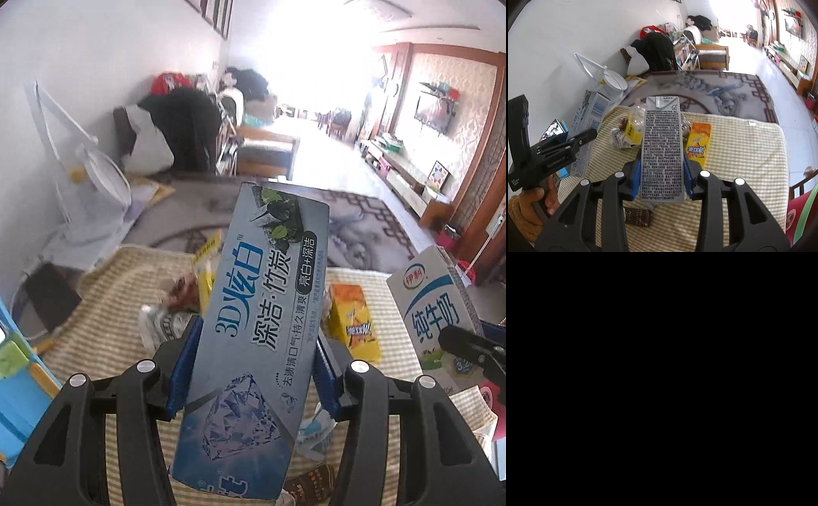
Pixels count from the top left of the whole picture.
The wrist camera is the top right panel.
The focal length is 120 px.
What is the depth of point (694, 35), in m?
1.574
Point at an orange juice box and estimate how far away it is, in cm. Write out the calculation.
Pixel: (699, 143)
Edge pixels: (686, 141), (709, 146)
Size in pixels = √((709 − 686)² + (146 − 141)²) = 24 px
True size ≈ 5.7 cm
Distance = focal length × true size ÷ size in pixels = 120 × 5.7 ÷ 24 = 28.5 cm
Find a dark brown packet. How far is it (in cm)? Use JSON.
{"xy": [637, 216], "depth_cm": 20.1}
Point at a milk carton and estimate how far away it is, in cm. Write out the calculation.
Pixel: (661, 151)
Edge pixels: (642, 149), (683, 149)
Size in pixels = 683 − 642 = 41 px
True size ≈ 3.7 cm
Distance = focal length × true size ÷ size in pixels = 120 × 3.7 ÷ 41 = 10.8 cm
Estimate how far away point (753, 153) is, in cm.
24.4
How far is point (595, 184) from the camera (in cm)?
7.1
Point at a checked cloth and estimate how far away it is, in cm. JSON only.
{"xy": [740, 147], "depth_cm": 26.9}
